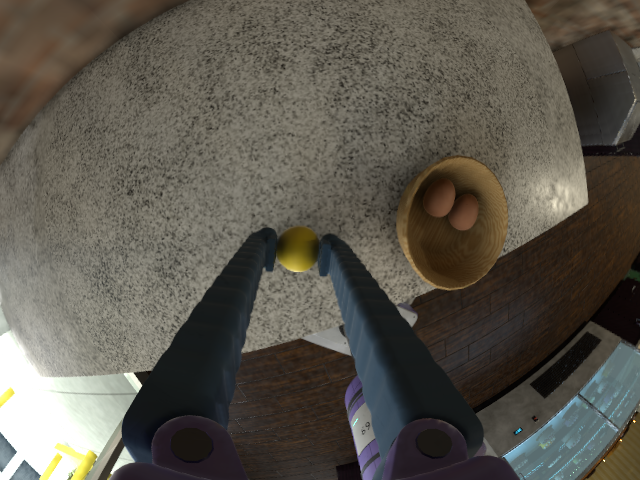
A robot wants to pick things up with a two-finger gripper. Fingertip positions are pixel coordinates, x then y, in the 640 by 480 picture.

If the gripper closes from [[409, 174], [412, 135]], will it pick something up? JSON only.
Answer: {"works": false, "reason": "finger_hits_object"}

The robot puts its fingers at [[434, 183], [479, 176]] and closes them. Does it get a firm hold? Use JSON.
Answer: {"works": false, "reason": "too_narrow"}

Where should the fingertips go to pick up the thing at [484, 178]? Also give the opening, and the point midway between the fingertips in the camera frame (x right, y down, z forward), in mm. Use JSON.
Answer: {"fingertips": [[447, 151], [467, 207]], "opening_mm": 84, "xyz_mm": [192, -84, 305]}

